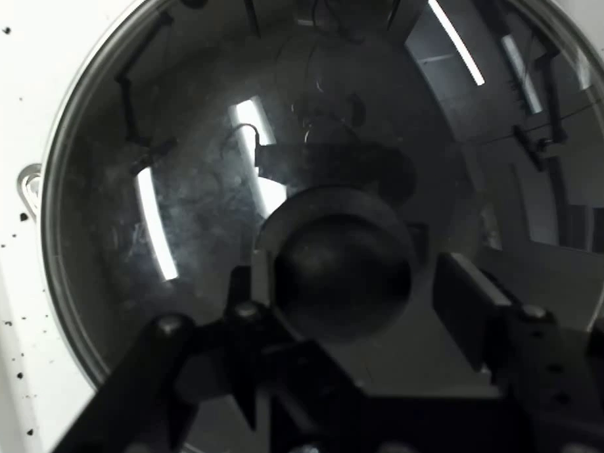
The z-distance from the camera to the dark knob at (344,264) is 15.8 centimetres.
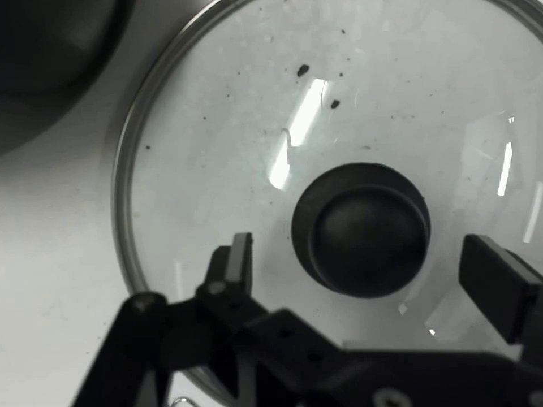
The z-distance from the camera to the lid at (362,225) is 17.4 centimetres.
